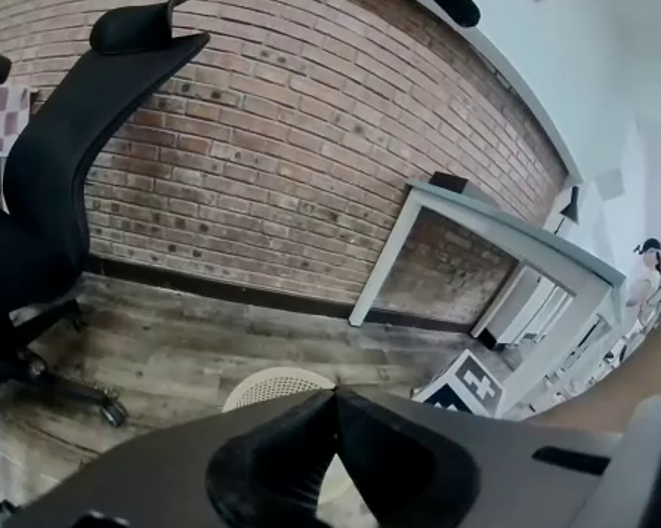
distance from camera to point <201, 216>?

0.765m

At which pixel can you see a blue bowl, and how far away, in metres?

no blue bowl in view

does the camera sit more than 0.3m from the bin at pixel <258, 389>
Write 1 for yes and 0 for no.

1

